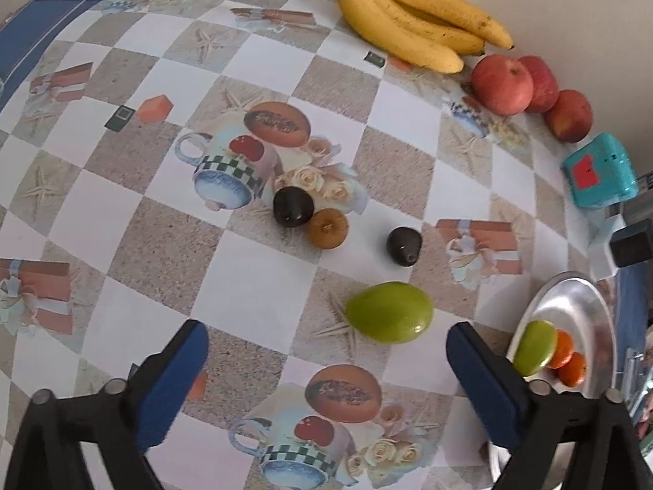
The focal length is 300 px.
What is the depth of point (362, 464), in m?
0.166
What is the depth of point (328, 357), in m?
0.185
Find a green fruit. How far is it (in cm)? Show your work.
Position in the image: (390, 313)
Endpoints: (349, 324), (432, 303)
Size in pixels = sqrt((432 - 349)^2 + (324 - 303)^2) = 86 px
True size: about 5.3 cm
Distance = focal length * true size / size in pixels = 300 * 5.3 / 86 = 18.5 cm
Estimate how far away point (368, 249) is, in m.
0.211
